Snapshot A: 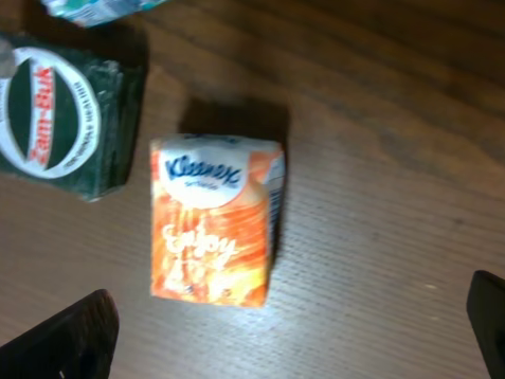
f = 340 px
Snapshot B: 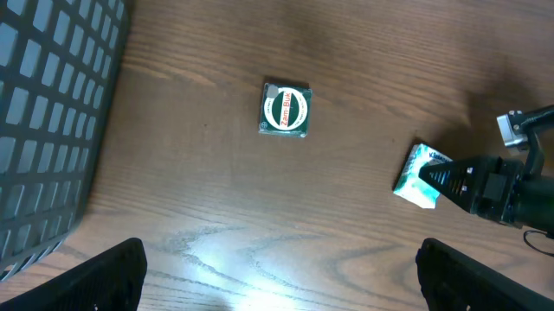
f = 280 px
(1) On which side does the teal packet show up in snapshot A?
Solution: Left
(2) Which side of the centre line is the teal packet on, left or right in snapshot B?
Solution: Right
